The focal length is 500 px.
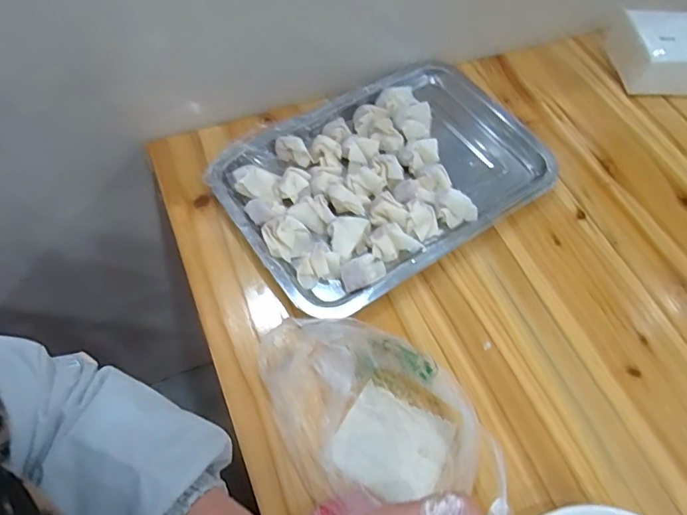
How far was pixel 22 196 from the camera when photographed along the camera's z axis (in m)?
0.51

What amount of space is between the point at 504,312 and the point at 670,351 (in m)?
0.14

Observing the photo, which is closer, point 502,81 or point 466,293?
point 466,293

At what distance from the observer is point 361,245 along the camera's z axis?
0.45 meters

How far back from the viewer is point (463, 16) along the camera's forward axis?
0.53m

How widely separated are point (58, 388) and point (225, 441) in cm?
10.7

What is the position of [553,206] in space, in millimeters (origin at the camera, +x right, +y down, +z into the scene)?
(208, -50, 498)

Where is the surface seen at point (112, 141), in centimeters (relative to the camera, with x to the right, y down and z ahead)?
(-22.9, -11.5, 49.8)

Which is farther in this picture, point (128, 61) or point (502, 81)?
point (502, 81)

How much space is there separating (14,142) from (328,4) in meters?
0.31

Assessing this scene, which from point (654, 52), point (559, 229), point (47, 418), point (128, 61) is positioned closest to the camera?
point (47, 418)

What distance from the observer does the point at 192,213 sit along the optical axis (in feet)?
1.52

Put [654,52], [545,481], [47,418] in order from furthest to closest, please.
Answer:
[654,52]
[545,481]
[47,418]

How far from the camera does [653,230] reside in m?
0.49

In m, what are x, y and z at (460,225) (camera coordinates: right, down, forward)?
(0.108, -0.029, 0.464)

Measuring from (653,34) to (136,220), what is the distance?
63.3 centimetres

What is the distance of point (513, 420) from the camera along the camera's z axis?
40.3cm

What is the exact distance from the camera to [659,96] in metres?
0.59

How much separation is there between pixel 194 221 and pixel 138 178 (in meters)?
0.14

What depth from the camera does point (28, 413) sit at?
0.29 m

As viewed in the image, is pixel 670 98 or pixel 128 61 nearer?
pixel 128 61

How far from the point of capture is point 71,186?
1.722 ft

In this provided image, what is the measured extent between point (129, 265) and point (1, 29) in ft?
1.14
